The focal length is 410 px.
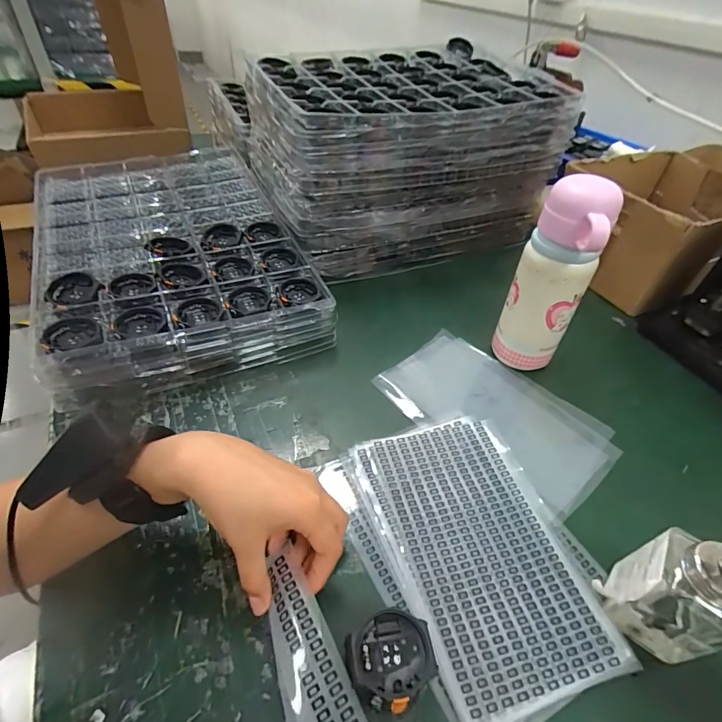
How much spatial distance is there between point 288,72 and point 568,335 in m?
0.579

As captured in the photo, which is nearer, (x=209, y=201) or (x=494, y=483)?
(x=494, y=483)

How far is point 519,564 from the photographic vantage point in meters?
0.333

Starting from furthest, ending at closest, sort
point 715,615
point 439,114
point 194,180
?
point 194,180 → point 439,114 → point 715,615

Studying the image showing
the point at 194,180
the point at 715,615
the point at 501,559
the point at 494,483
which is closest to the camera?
the point at 715,615

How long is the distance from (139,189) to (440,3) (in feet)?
4.916

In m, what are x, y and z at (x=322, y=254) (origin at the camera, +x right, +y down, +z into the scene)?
(-0.056, -0.153, 0.584)

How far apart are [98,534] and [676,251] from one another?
69.5 centimetres

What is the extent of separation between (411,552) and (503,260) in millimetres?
543

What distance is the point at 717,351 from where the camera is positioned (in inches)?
20.69

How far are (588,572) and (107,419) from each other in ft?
1.244

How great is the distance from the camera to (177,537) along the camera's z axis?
0.335 metres

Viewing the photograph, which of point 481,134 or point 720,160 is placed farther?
point 720,160

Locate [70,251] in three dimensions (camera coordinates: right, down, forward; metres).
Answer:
(-0.363, -0.137, 0.509)

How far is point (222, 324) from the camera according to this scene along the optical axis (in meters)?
0.429

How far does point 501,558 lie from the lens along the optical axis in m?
0.335

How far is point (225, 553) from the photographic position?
0.326m

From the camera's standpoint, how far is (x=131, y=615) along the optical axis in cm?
29.3

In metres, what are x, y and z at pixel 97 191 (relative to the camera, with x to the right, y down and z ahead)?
(-0.400, -0.257, 0.620)

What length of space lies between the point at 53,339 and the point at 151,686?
31.2cm

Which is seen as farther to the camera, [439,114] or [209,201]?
[209,201]

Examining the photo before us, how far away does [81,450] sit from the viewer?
9.53 inches

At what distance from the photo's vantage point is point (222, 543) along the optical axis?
33.2 cm
